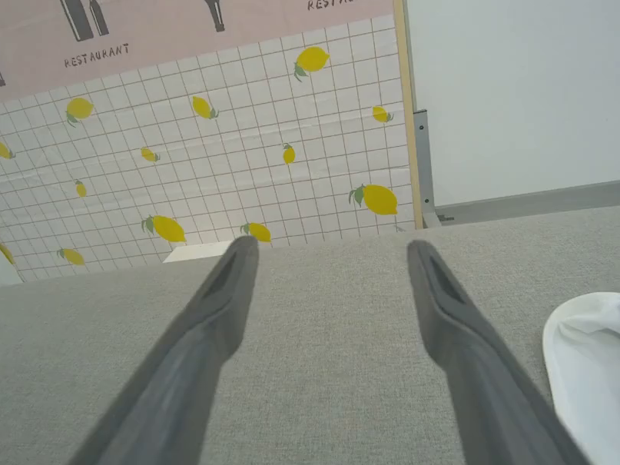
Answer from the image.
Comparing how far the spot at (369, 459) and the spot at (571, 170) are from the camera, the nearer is the spot at (369, 459).
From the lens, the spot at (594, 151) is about 37.1in away.
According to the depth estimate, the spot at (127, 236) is 41.1in from the camera.
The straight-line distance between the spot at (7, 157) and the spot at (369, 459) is 45.7in.
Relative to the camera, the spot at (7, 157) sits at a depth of 38.2in.
